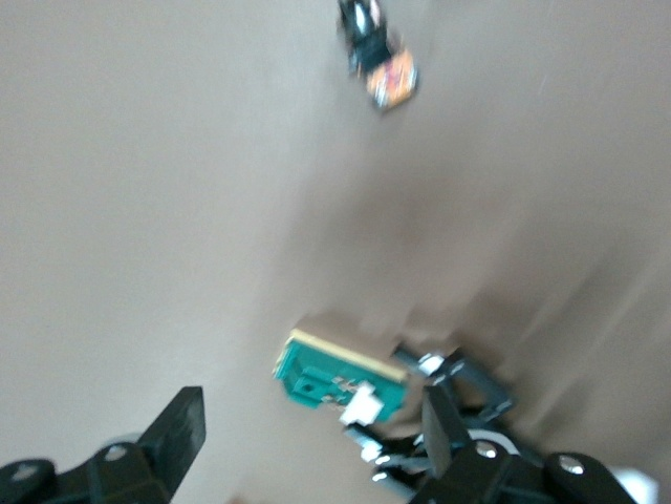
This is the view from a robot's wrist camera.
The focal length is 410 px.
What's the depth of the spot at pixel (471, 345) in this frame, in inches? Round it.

15 in.

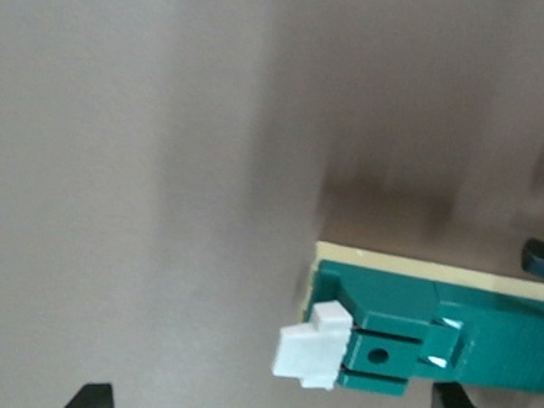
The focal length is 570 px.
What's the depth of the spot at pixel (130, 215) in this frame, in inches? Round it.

10 in.

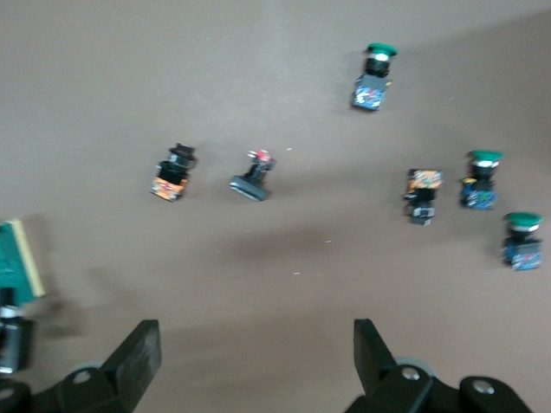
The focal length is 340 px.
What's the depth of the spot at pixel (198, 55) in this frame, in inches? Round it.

17 in.

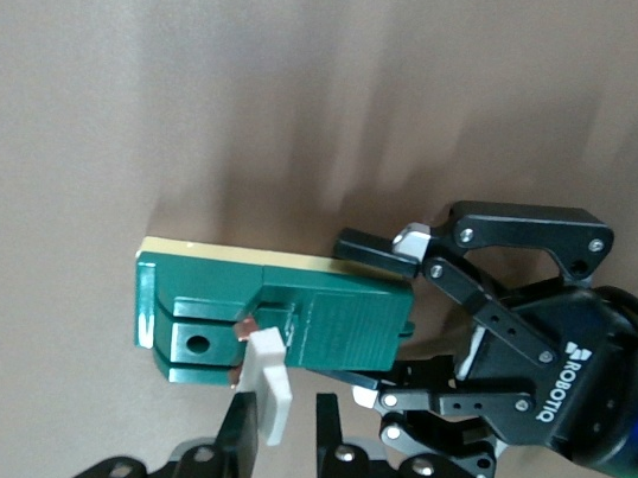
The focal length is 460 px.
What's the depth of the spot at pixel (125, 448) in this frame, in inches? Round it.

10 in.

